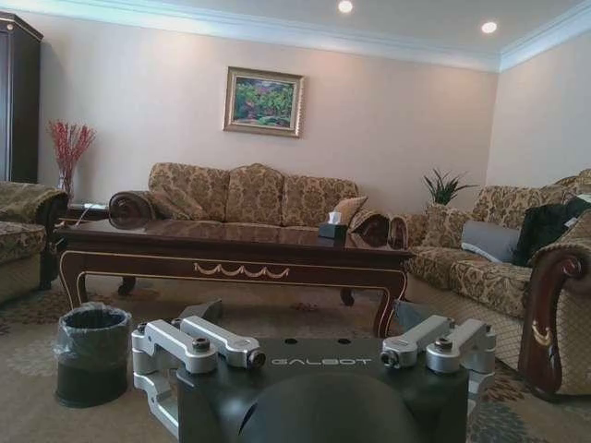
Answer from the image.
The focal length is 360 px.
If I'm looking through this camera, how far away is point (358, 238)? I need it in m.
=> 2.35 m
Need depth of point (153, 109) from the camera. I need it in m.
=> 3.64 m
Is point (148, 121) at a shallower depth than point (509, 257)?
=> no
